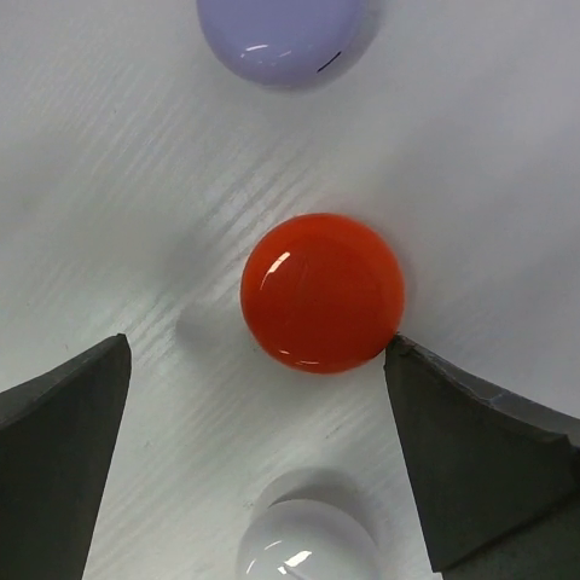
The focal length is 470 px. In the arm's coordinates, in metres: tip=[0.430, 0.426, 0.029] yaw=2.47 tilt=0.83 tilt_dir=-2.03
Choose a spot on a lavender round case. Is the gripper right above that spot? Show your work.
Lavender round case: pixel (279, 42)
Going straight down, the gripper lands at: (256, 344)
Offset right in the picture ≈ 0.010 m
Offset up in the picture ≈ 0.087 m
Picture right, in the arm's axes = (cos(yaw), sin(yaw)) = (cos(2.47), sin(2.47)) = (-0.783, 0.622)
Picture up, in the arm's axes = (-sin(yaw), cos(yaw)) = (-0.622, -0.783)
Move = offset right * picture right + offset up * picture up = 0.010 * (-0.783, 0.622) + 0.087 * (-0.622, -0.783) = (-0.062, -0.062) m
Target = tip + move = (0.430, 0.426) + (-0.062, -0.062) = (0.368, 0.364) m
Distance to move = sqrt((-0.062)^2 + (-0.062)^2) = 0.088 m
Lined up (within 0.02 m)? 0.088 >= 0.02, so no
